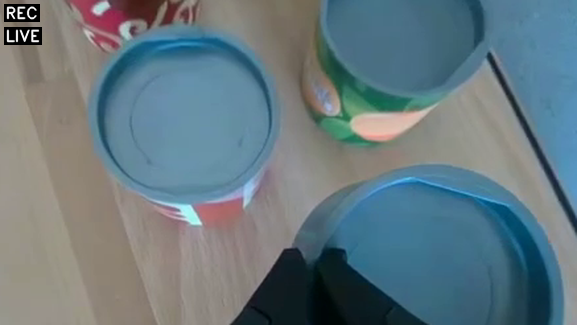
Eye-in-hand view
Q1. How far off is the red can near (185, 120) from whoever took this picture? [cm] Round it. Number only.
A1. 15

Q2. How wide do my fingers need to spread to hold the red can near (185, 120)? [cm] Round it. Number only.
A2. 7

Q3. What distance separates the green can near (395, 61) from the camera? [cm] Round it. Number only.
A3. 16

